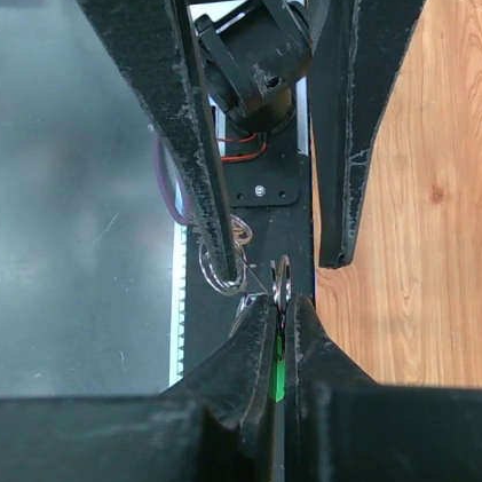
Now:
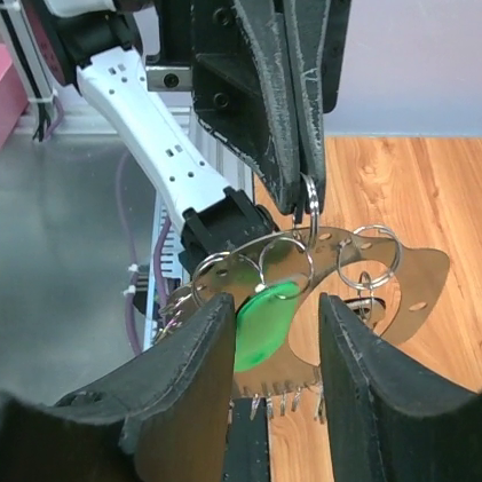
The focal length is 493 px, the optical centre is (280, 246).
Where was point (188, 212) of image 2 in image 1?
[202, 21]
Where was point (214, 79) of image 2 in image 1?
moved
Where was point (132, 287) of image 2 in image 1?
hidden
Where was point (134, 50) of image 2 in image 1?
out of view
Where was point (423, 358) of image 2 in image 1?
out of view
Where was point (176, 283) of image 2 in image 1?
[212, 112]
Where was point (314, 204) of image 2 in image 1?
moved
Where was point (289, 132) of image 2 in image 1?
moved
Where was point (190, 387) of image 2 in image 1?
on the gripper
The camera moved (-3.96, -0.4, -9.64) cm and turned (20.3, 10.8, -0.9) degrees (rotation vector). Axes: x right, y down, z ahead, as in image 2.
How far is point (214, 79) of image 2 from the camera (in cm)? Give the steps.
Match in image 1: it moved, so can't triangulate
Estimated depth ≈ 18.2 cm
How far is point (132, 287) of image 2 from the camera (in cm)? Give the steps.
Match in image 1: hidden, so can't triangulate
Estimated depth ≈ 56.7 cm
